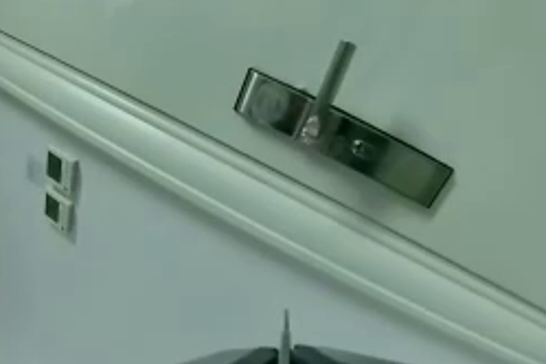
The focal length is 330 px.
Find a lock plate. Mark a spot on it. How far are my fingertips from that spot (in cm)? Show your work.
Where the fingertips would meet: pixel (266, 343), depth: about 10.7 cm
Lock plate: pixel (343, 137), depth: about 45.6 cm
Forward = object depth - fingertip depth = 45.6 - 10.7 = 34.9 cm
Right of the fingertips: about 8.5 cm
Down from the fingertips: about -12.3 cm
Distance = sqrt(forward^2 + right^2 + down^2) = sqrt(34.9^2 + 8.5^2 + (-12.3)^2) = 38.0 cm
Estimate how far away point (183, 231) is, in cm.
59.7
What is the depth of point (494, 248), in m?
0.46
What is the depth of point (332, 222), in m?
0.51
